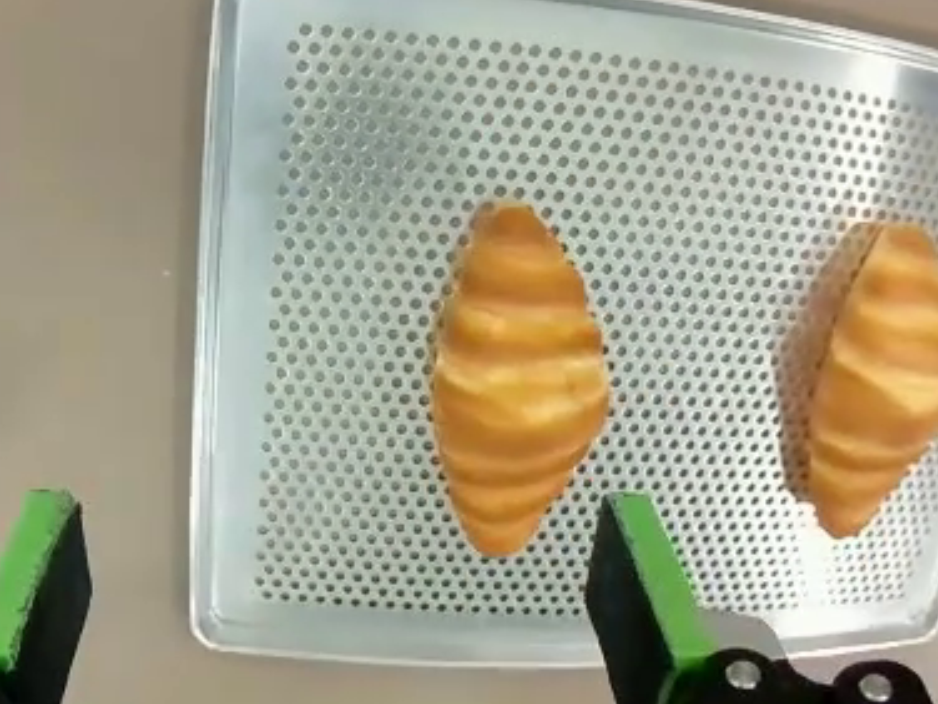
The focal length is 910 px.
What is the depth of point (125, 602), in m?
0.407
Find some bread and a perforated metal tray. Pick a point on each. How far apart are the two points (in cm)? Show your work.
Bread: pixel (520, 363), depth ≈ 32.4 cm
Perforated metal tray: pixel (702, 148), depth ≈ 34.5 cm
Offset in the image plane ≈ 11.5 cm
Depth offset = 34.5 − 32.4 = 2.1 cm
Distance = √(offset in the image plane² + depth offset²) = √(11.5² + 2.1²) = 11.7 cm
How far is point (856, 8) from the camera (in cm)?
32.8
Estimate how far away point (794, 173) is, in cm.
34.7
